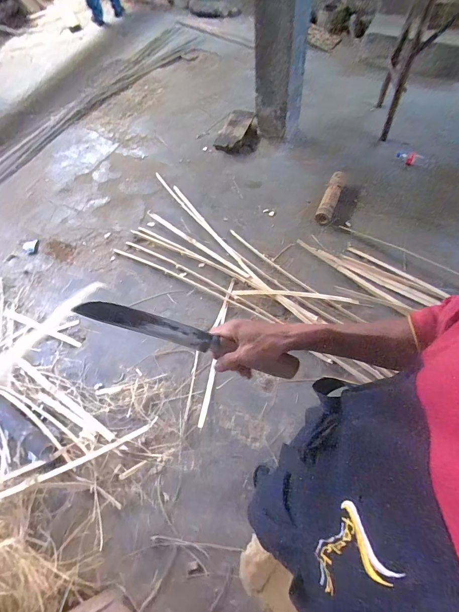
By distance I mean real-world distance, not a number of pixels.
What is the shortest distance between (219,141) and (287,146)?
0.426 metres

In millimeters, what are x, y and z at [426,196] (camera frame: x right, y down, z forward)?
(1001, -555, 1667)

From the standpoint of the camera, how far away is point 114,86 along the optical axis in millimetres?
2253

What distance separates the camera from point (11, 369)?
4.398 feet

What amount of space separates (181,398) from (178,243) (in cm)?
76.8

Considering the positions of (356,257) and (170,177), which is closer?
(356,257)

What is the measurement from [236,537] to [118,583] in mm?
384

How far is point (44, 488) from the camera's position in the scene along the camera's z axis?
1.133 m

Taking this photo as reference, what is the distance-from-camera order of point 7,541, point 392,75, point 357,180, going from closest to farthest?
1. point 7,541
2. point 357,180
3. point 392,75

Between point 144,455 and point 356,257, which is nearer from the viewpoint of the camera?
point 144,455

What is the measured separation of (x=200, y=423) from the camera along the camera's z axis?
4.123 feet

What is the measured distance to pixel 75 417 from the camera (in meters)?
1.272

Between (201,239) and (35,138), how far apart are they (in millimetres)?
1437

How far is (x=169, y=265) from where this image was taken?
1597mm

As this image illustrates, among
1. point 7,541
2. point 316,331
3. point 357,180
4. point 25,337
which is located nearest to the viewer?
point 316,331

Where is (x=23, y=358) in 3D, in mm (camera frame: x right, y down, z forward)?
(-866, 219, 1383)

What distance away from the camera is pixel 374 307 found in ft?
4.630

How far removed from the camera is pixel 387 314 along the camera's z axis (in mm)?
1386

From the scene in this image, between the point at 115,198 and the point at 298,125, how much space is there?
1.180 metres

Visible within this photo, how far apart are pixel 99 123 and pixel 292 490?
2.452 m

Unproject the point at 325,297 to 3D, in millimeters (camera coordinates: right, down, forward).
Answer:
(425, -39, 1451)

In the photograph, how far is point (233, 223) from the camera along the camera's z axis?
67.90 inches
